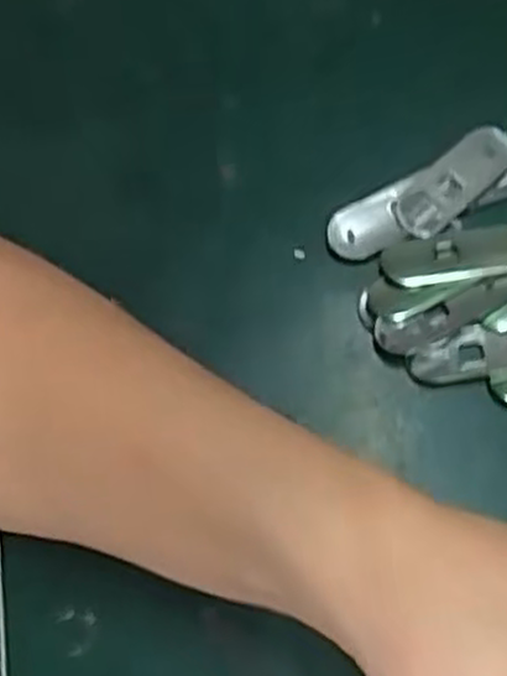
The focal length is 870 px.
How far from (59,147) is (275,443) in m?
0.19

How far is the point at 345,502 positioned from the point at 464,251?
0.483ft

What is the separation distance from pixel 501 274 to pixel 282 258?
75 mm

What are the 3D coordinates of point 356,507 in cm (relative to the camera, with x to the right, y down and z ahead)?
(2.2, 3.6, 18.4)

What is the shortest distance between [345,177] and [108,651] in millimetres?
181

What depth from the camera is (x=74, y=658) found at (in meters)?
0.27

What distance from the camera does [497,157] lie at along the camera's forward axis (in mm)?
322

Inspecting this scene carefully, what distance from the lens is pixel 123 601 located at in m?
0.27

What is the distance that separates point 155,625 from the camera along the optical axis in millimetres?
267

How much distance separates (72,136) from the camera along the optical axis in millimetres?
347

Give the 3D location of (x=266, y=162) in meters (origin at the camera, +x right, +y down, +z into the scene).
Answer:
(0.005, -0.060, 0.332)

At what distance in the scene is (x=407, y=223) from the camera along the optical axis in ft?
1.03

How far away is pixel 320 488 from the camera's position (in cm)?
18.8

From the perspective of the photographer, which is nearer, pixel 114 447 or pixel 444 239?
pixel 114 447

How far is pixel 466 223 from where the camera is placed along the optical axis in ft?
1.03

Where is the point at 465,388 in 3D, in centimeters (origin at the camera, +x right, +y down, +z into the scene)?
(7.2, 1.8, 29.4)

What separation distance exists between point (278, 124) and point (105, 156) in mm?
64

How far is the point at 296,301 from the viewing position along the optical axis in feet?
1.03

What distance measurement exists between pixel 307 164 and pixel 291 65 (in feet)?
0.14
